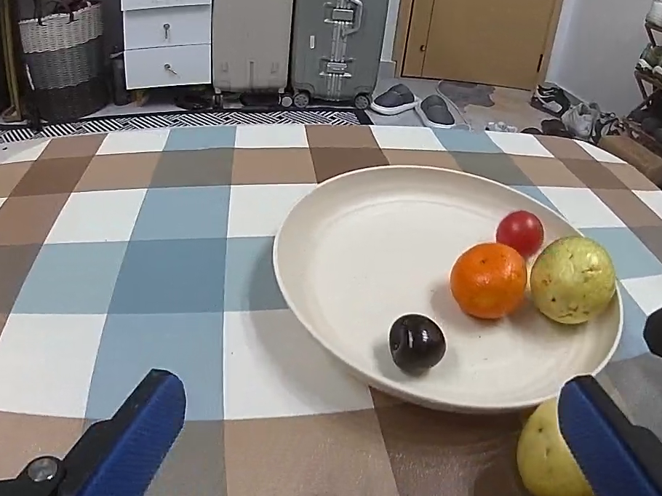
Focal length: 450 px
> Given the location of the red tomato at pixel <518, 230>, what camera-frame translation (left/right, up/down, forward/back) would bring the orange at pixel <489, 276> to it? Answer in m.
0.030 m to the right, then 0.024 m up, then 0.043 m forward
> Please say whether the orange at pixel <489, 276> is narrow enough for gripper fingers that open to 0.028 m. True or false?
false
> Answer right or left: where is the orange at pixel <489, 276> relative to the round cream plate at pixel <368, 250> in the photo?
right
